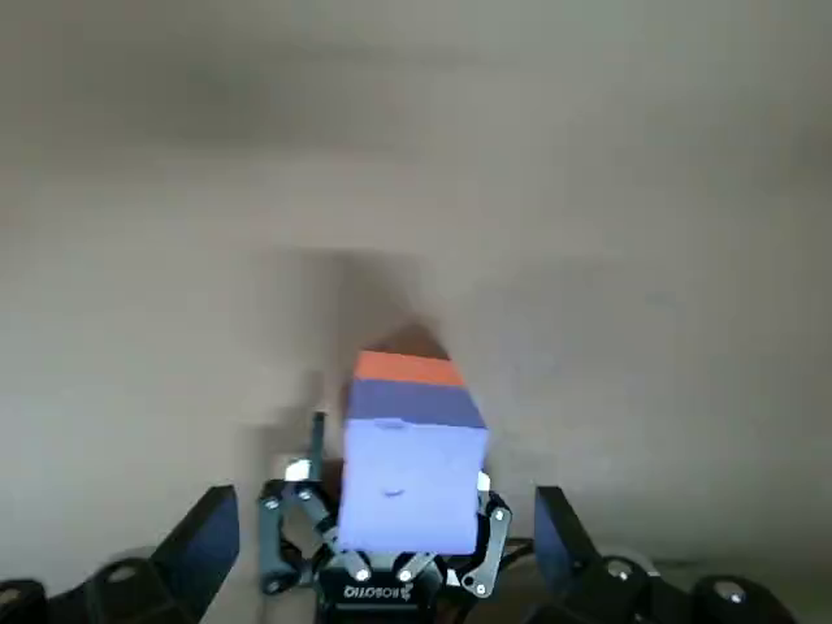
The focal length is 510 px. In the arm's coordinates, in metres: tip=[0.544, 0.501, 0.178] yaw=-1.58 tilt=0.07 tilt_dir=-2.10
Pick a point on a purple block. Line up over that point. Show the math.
Purple block: at (417, 436)
Spot straight below the gripper: (389, 438)
Gap right in the picture ≈ 0.011 m
Gap up in the picture ≈ 0.000 m
Picture right, in the arm's axes = (cos(yaw), sin(yaw)) = (cos(-1.58), sin(-1.58)) = (-0.009, -1.000)
Picture up, in the arm's axes = (-sin(yaw), cos(yaw)) = (1.000, -0.009)
Move = gap right × picture right + gap up × picture up = 0.011 × (-0.009, -1.000) + 0.000 × (1.000, -0.009) = (0.000, -0.011) m
New position = tip + move = (0.544, 0.501) + (0.000, -0.011) = (0.544, 0.490) m
Distance to move = √(0.000² + (-0.011)²) = 0.011 m
Lined up before the move (within 0.02 m)? 0.011 < 0.02, so yes
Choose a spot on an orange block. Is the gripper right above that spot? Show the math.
Orange block: at (385, 367)
Spot straight below the gripper: (389, 438)
Gap right in the picture ≈ -0.002 m
Gap up in the picture ≈ 0.006 m
Picture right, in the arm's axes = (cos(yaw), sin(yaw)) = (cos(-1.58), sin(-1.58)) = (-0.009, -1.000)
Picture up, in the arm's axes = (-sin(yaw), cos(yaw)) = (1.000, -0.009)
Move = gap right × picture right + gap up × picture up = -0.002 × (-0.009, -1.000) + 0.006 × (1.000, -0.009) = (0.006, 0.002) m
New position = tip + move = (0.544, 0.501) + (0.006, 0.002) = (0.550, 0.503) m
Distance to move = √(0.006² + 0.002²) = 0.006 m
Lined up (within 0.02 m)? 0.006 < 0.02, so yes
